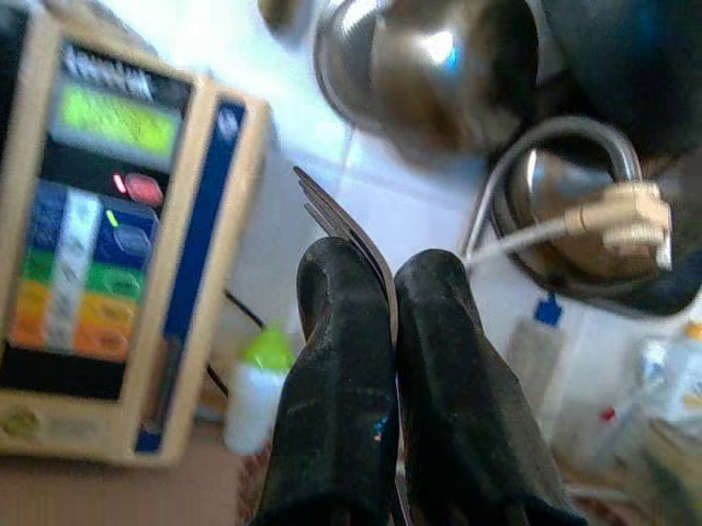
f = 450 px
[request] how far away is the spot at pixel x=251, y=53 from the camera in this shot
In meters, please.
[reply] The depth is 0.440 meters.
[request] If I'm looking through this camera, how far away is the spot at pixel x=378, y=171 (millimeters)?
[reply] 496 millimeters.
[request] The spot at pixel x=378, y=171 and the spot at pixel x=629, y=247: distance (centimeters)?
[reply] I'd say 25.6 centimeters.
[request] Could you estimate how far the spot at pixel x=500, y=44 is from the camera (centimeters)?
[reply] Estimated at 39.2 centimeters.
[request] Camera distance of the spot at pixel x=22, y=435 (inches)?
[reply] About 11.0 inches.
